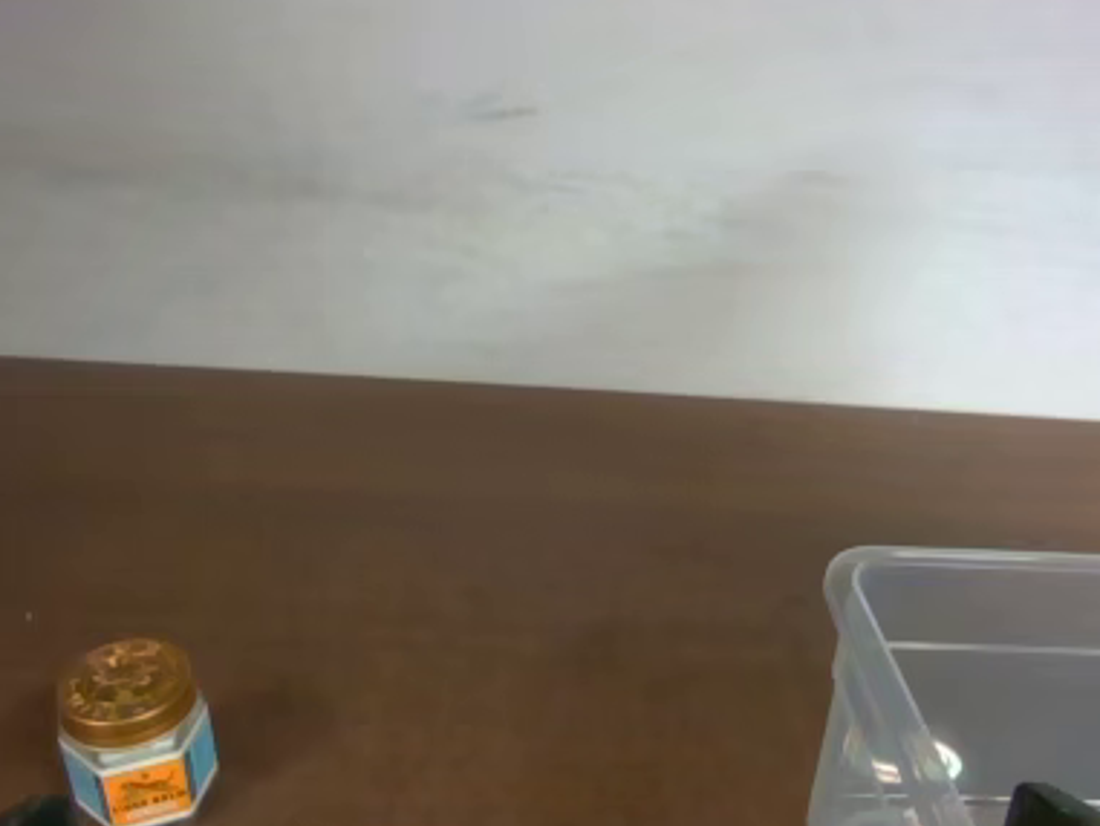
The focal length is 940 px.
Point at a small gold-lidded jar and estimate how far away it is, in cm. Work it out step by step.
Pixel: (140, 763)
Endpoints: (111, 646), (159, 824)
Apparent size = √((159 - 111)² + (824 - 646)²) = 184 px
Physical size ≈ 5.7 cm
Depth = focal length × physical size / apparent size = 940 × 5.7 / 184 = 29.1 cm
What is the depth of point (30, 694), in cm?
34.3
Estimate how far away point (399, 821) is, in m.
0.306
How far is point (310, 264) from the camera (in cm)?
59.5
